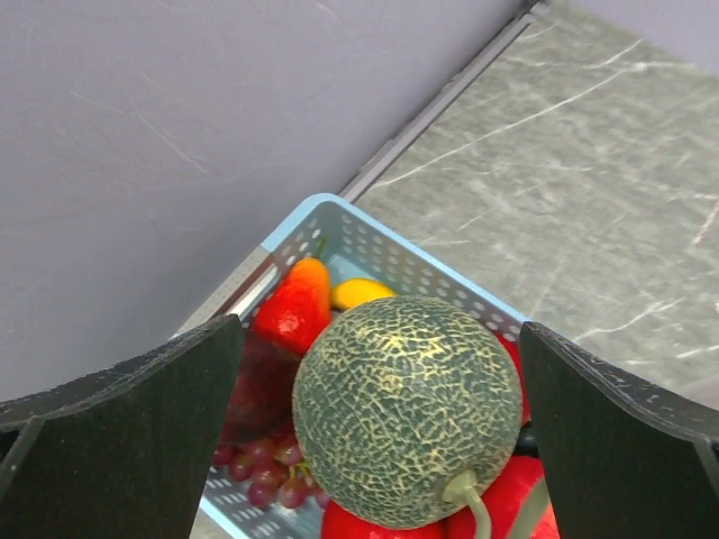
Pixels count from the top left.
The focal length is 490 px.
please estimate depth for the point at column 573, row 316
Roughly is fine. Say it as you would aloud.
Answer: Four hundred five millimetres
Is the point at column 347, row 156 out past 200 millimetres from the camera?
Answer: Yes
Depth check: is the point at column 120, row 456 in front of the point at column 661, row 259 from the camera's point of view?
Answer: Yes
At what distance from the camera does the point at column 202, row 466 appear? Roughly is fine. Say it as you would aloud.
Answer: One hundred twenty-five millimetres
